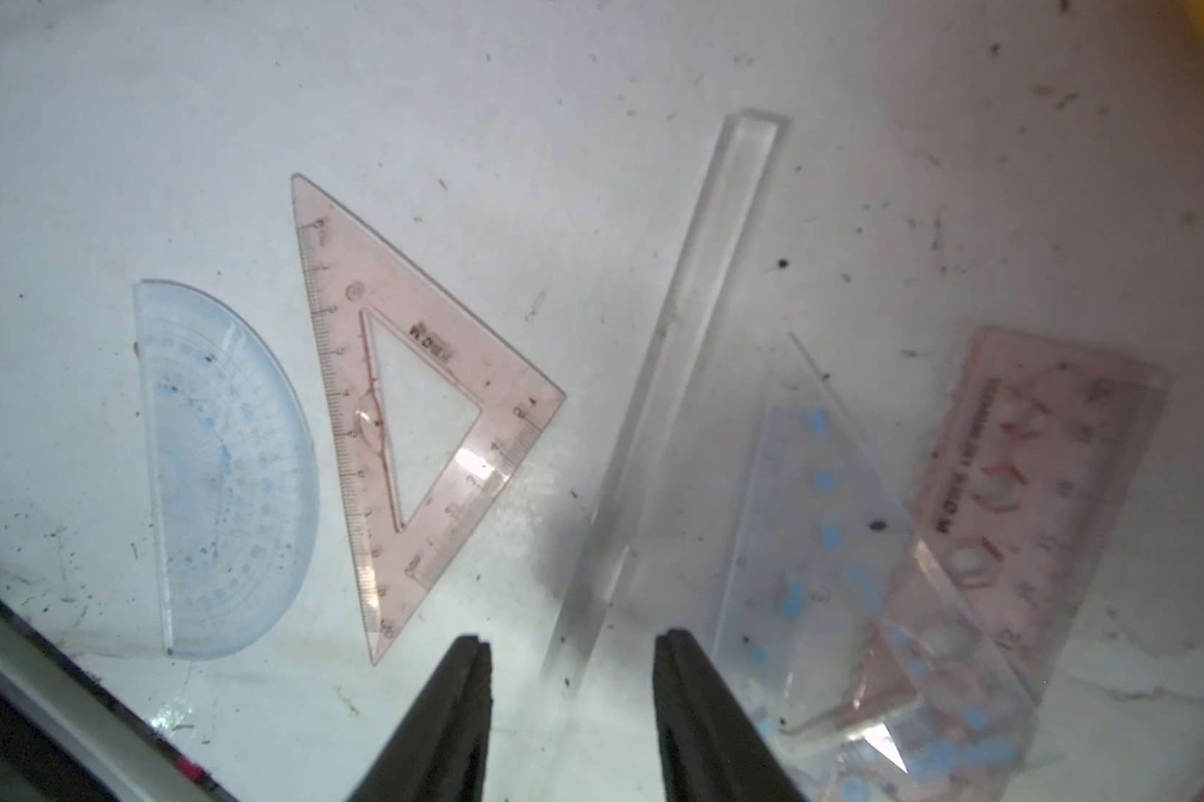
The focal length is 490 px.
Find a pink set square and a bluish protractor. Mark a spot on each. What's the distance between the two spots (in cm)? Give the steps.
Pink set square: pixel (422, 317), depth: about 12.0 cm
Bluish protractor: pixel (219, 467), depth: about 14.0 cm
Difference across the image: about 7.5 cm
Depth difference = 14.0 - 12.0 = 2.0 cm
Distance = sqrt(difference across the image^2 + depth difference^2) = sqrt(7.5^2 + 2.0^2) = 7.8 cm
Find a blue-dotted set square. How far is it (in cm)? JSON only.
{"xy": [813, 498], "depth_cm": 10.4}
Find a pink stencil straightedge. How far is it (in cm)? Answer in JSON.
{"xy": [1034, 484], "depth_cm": 9.4}
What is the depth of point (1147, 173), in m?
0.085
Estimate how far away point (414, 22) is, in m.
0.113
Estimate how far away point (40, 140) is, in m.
0.144
